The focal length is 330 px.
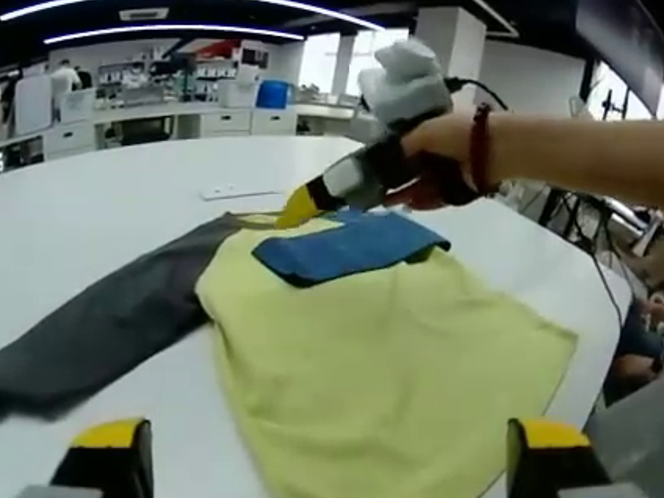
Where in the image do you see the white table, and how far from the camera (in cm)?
[46, 230], 36.8 cm

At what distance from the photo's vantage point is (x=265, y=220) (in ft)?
1.516

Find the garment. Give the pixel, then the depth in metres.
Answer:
(390, 387), 0.234 metres

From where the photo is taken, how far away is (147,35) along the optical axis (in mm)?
4839

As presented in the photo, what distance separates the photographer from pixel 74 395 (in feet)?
0.553

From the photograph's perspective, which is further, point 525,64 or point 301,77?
point 301,77

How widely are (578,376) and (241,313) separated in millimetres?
355

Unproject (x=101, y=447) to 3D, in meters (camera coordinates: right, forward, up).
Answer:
(-0.071, 0.069, -0.058)

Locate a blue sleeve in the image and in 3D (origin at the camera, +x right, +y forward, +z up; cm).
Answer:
(351, 243), at (2.6, 43.5, 0.7)

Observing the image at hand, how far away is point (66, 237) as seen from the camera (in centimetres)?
36.0

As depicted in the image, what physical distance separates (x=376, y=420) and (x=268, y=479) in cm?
8.5

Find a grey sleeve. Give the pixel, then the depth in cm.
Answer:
[93, 332], 22.4 cm

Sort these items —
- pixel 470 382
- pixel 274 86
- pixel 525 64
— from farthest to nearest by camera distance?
pixel 525 64 → pixel 274 86 → pixel 470 382

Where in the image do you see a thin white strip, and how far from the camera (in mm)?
[241,193], 572 mm

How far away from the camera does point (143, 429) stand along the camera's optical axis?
85mm

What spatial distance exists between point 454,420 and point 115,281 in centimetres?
34.3

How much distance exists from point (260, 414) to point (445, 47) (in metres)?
4.836

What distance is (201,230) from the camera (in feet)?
1.354

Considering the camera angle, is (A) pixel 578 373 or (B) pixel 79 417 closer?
(B) pixel 79 417

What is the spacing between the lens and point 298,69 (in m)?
6.788

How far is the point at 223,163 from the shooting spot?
2.438 feet

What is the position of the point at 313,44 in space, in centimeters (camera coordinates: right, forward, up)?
(-38.3, 654.5, 469.8)
